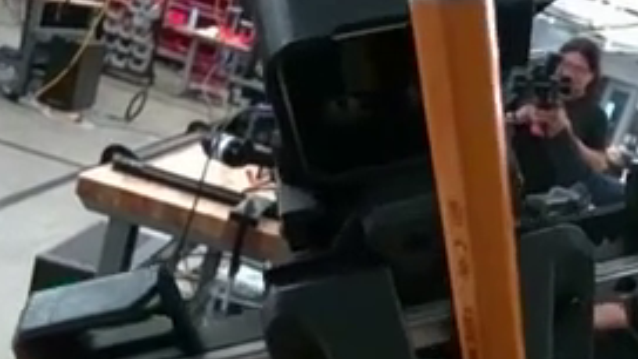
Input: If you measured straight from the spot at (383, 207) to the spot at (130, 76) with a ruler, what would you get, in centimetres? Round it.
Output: Straight line: 596 centimetres.
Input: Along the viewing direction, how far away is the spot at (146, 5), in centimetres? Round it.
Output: It's roughly 582 centimetres from the lens.
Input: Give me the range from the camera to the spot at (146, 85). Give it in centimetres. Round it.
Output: Looks like 590 centimetres.
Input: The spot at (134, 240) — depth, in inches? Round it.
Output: Close to 73 inches.
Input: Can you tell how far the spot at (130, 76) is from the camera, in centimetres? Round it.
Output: The depth is 593 centimetres.
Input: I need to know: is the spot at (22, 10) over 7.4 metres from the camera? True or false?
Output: False.
